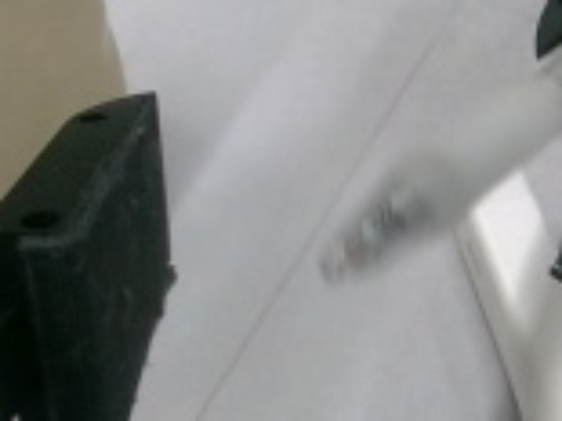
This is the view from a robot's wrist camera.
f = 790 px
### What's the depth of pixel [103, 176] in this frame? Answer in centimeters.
around 9.0 cm

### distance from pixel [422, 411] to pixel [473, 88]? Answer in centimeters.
around 10.7 cm

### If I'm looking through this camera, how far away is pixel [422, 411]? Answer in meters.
around 0.195 m

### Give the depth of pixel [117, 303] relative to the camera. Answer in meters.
around 0.089 m

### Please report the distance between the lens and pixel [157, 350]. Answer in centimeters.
around 20.7 cm

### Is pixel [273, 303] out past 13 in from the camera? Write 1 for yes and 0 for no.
0

